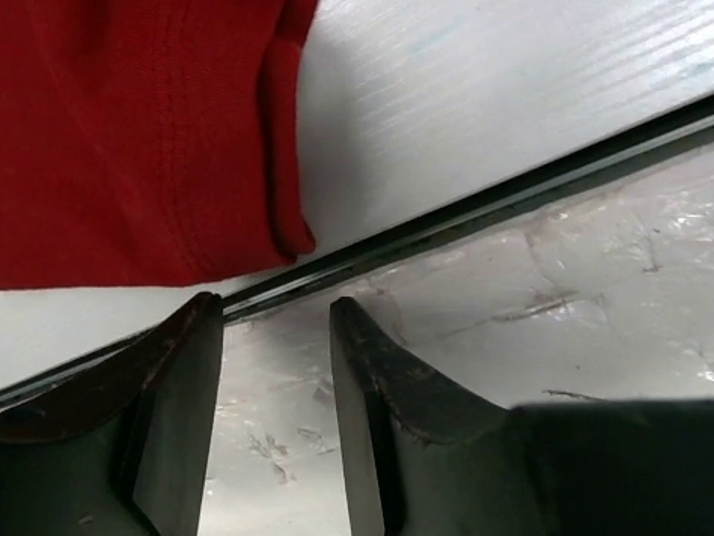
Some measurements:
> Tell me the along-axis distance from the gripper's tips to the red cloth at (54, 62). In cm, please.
About 3.2 cm.
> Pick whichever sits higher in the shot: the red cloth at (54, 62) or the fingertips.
The red cloth at (54, 62).
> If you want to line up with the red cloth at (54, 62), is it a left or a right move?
Left.
